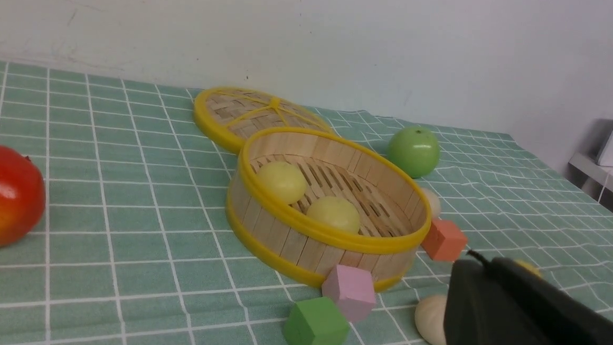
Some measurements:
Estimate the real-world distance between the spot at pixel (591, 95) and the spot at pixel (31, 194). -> 127.6 centimetres
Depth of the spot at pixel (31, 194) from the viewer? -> 35.6 centimetres
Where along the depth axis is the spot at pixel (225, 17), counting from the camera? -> 72.4 centimetres
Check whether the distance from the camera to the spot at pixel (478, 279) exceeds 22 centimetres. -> no
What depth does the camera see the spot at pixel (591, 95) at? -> 121.6 centimetres
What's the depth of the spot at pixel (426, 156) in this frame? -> 72.1 centimetres
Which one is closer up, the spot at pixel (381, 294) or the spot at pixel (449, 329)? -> the spot at pixel (449, 329)
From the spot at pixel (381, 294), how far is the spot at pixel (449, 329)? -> 37.7 centimetres
